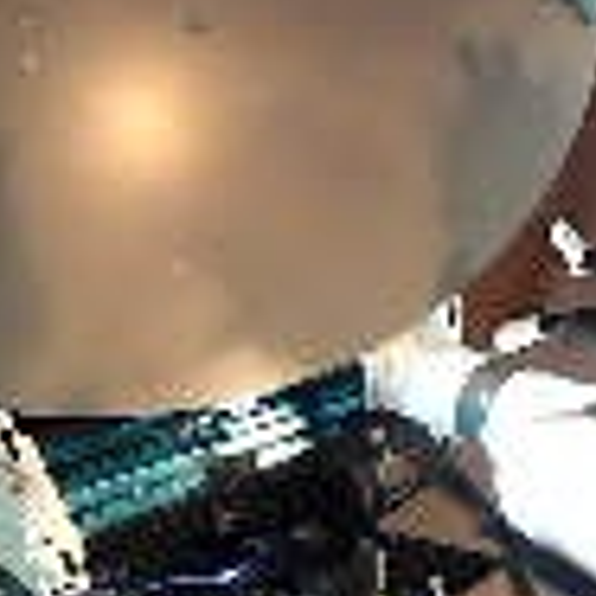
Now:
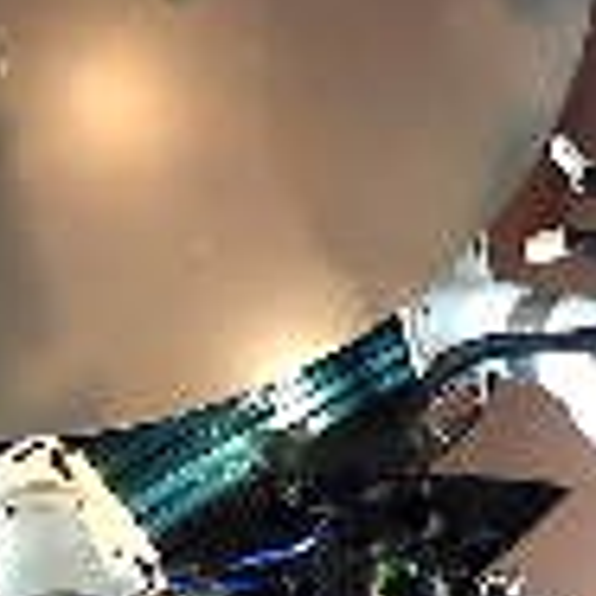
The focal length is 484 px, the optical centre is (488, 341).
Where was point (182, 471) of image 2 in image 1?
[121, 478]
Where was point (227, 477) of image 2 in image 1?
[164, 494]
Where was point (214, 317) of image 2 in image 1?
[179, 330]
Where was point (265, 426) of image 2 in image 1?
[213, 449]
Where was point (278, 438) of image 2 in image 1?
[223, 465]
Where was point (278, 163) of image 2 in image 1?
[266, 198]
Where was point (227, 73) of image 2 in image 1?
[233, 107]
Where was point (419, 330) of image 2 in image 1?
[379, 384]
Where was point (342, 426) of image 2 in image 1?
[289, 465]
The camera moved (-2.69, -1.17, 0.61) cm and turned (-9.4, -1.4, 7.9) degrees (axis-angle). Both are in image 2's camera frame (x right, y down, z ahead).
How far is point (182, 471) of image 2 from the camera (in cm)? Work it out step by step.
In image 1: (121, 478)
Lens distortion: too large to triangulate
Estimated depth ≈ 36.6 cm
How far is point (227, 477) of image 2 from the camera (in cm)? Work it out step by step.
In image 1: (164, 494)
Lens distortion: too large to triangulate
Estimated depth ≈ 39.9 cm
